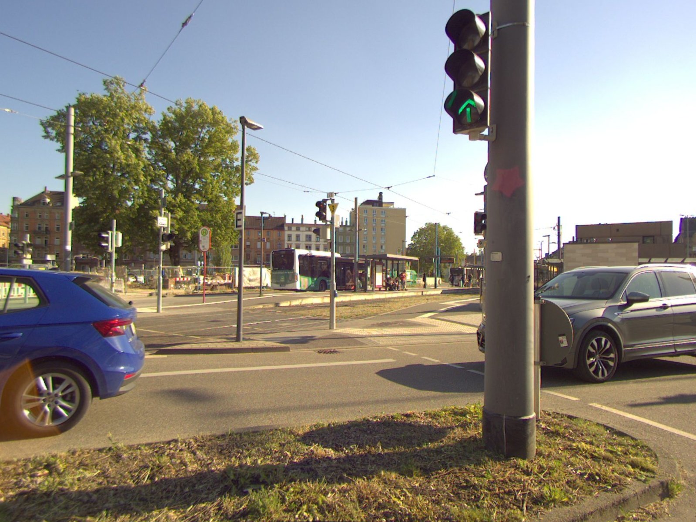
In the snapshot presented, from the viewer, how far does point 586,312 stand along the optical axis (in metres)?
6.29

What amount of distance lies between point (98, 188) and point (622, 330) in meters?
43.8

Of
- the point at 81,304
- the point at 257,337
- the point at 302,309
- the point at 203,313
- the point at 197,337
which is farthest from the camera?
the point at 302,309

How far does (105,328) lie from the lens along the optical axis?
3.78 m

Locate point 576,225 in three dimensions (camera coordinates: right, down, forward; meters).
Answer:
(27.43, -4.01, 53.31)

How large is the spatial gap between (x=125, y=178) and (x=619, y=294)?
42.9 metres

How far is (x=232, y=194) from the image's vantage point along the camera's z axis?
4863 centimetres

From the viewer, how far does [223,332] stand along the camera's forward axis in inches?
429

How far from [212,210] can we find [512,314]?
4692cm

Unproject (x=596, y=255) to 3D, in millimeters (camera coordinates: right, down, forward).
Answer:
(10660, -205, 19130)

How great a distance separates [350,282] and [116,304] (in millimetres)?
32874

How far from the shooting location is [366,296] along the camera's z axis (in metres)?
27.7

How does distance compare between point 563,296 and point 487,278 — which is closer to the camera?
point 487,278

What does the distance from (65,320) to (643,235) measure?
58.7m

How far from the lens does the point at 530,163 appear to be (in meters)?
3.16

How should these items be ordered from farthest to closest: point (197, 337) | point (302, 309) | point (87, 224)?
point (87, 224), point (302, 309), point (197, 337)

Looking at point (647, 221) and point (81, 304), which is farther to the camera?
point (647, 221)

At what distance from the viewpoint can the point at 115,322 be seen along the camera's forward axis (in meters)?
3.85

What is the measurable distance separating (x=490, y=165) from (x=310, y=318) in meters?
11.5

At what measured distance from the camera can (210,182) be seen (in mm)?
44506

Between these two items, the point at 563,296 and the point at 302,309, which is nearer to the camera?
the point at 563,296

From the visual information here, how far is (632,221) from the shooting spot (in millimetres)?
50557

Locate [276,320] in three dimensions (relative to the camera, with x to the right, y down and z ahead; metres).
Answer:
(-2.30, 1.82, 13.51)
